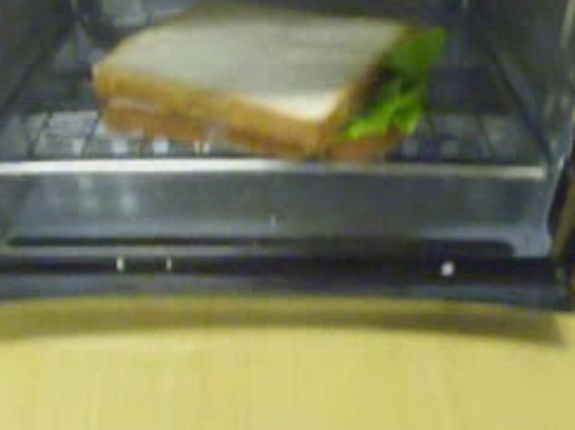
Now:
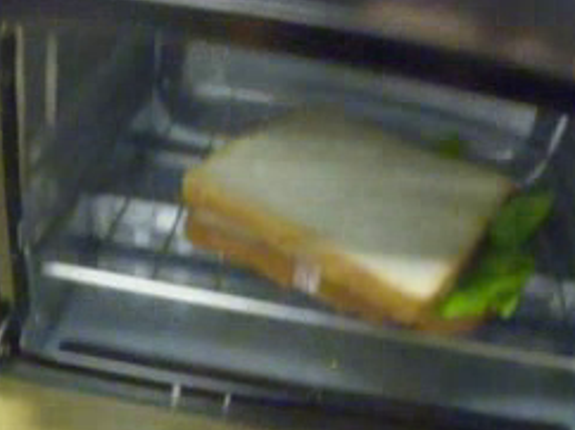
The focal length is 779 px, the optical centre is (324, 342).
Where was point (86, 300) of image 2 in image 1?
[28, 200]
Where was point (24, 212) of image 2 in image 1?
out of view
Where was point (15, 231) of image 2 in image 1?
out of view
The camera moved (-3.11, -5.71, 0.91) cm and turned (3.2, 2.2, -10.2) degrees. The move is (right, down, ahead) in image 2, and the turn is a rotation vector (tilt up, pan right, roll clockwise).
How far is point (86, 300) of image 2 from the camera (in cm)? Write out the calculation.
Same point in image 1: (28, 200)
Lens distortion: too large to triangulate
Depth ≈ 31.0 cm
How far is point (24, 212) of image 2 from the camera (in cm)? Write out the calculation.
Same point in image 1: out of view, so can't triangulate
Depth ≈ 25.7 cm
